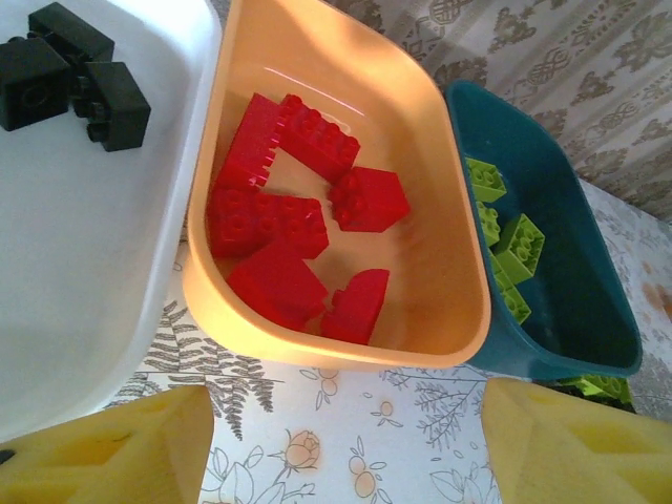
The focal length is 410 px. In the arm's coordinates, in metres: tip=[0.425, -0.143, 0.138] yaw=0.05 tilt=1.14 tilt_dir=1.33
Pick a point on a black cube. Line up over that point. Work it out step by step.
Black cube: pixel (34, 72)
Going straight down, the gripper lands at: (204, 463)
Gap right in the picture ≈ -0.114 m
Gap up in the picture ≈ 0.144 m
Picture right, in the arm's axes = (cos(yaw), sin(yaw)) = (cos(0.05), sin(0.05)) = (0.999, 0.050)
Picture up, in the arm's axes = (-sin(yaw), cos(yaw)) = (-0.050, 0.999)
Move = gap right × picture right + gap up × picture up = -0.114 × (0.999, 0.050) + 0.144 × (-0.050, 0.999) = (-0.121, 0.138) m
New position = tip + move = (0.425, -0.143) + (-0.121, 0.138) = (0.304, -0.005) m
Length of the move = √((-0.121)² + 0.138²) = 0.184 m
Lined up already (within 0.02 m)? 0.184 ≥ 0.02, so no
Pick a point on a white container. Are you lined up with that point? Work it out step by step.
White container: pixel (91, 215)
Going straight down, the gripper lands at: (204, 463)
Gap right in the picture ≈ -0.075 m
Gap up in the picture ≈ 0.101 m
Picture right, in the arm's axes = (cos(yaw), sin(yaw)) = (cos(0.05), sin(0.05)) = (0.999, 0.050)
Picture up, in the arm's axes = (-sin(yaw), cos(yaw)) = (-0.050, 0.999)
Move = gap right × picture right + gap up × picture up = -0.075 × (0.999, 0.050) + 0.101 × (-0.050, 0.999) = (-0.080, 0.097) m
New position = tip + move = (0.425, -0.143) + (-0.080, 0.097) = (0.345, -0.046) m
Length of the move = √((-0.080)² + 0.097²) = 0.126 m
Lined up (within 0.02 m)? 0.126 ≥ 0.02, so no
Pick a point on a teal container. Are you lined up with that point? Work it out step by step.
Teal container: pixel (580, 331)
Going straight down, the gripper lands at: (204, 463)
Gap right in the picture ≈ 0.277 m
Gap up in the picture ≈ 0.108 m
Picture right, in the arm's axes = (cos(yaw), sin(yaw)) = (cos(0.05), sin(0.05)) = (0.999, 0.050)
Picture up, in the arm's axes = (-sin(yaw), cos(yaw)) = (-0.050, 0.999)
Move = gap right × picture right + gap up × picture up = 0.277 × (0.999, 0.050) + 0.108 × (-0.050, 0.999) = (0.271, 0.122) m
New position = tip + move = (0.425, -0.143) + (0.271, 0.122) = (0.696, -0.021) m
Length of the move = √(0.271² + 0.122²) = 0.297 m
Lined up (within 0.02 m)? 0.297 ≥ 0.02, so no
